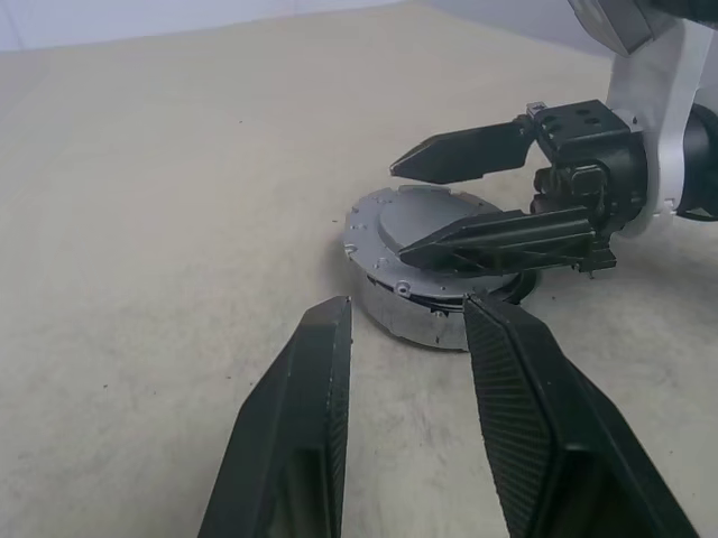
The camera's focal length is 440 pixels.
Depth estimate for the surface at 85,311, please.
21.2 cm
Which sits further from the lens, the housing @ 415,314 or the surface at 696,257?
the surface at 696,257
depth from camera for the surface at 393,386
19.2 cm
